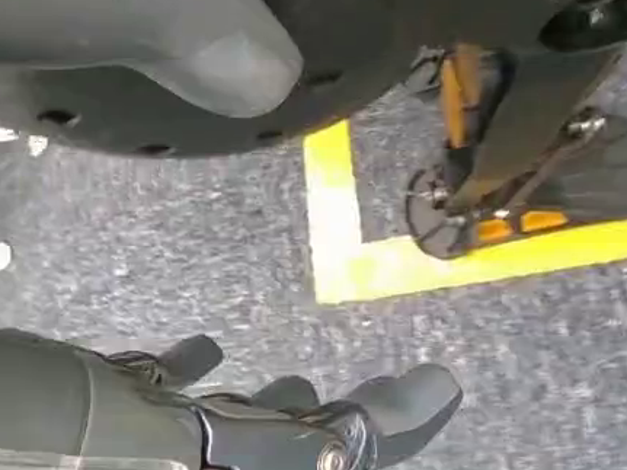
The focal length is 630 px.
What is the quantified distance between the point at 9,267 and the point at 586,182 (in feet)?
3.31

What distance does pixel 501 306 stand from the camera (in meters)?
0.65

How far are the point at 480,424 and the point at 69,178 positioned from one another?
80.4cm

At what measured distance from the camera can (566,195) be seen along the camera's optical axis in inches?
23.54

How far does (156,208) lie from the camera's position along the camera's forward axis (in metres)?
0.95

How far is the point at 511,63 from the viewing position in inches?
12.07

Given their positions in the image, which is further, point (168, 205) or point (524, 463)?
point (168, 205)

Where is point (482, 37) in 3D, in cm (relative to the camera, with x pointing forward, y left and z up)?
(25.0, -6.7, 7.9)

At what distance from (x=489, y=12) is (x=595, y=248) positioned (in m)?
0.44

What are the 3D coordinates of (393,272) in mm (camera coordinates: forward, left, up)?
(722, -90, -42)

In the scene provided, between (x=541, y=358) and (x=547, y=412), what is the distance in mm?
50

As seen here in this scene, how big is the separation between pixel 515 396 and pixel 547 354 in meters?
0.05

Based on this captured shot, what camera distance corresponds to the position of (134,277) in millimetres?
962

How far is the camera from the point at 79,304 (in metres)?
1.03

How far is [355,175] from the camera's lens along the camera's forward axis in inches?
30.14

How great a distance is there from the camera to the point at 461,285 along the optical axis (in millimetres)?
677

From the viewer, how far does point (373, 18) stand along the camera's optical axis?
14.6 cm

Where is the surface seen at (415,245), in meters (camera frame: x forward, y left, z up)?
(0.707, -0.112, -0.011)

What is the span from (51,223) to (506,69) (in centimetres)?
97.4

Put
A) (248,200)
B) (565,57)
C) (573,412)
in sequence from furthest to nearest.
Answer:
(248,200) → (573,412) → (565,57)

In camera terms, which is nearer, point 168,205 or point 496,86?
point 496,86

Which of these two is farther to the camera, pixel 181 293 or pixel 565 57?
pixel 181 293

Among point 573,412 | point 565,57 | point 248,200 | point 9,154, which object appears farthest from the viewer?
point 9,154
